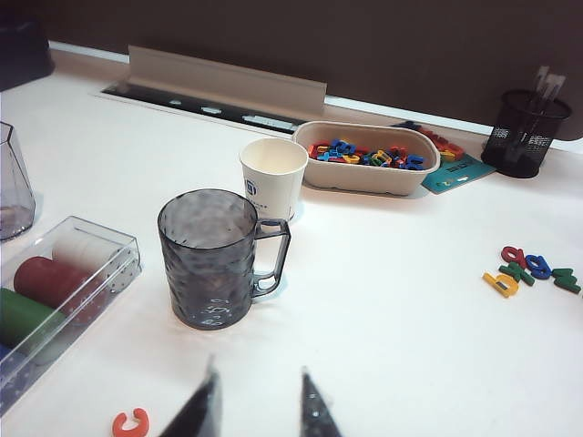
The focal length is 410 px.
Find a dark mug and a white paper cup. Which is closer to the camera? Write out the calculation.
Dark mug: pixel (209, 228), depth ≈ 37.7 cm
White paper cup: pixel (274, 163), depth ≈ 47.2 cm
Compare the depths: 37.7 < 47.2
Closer: dark mug
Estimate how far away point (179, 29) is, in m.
0.741
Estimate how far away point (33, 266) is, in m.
0.345
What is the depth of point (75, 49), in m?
0.836
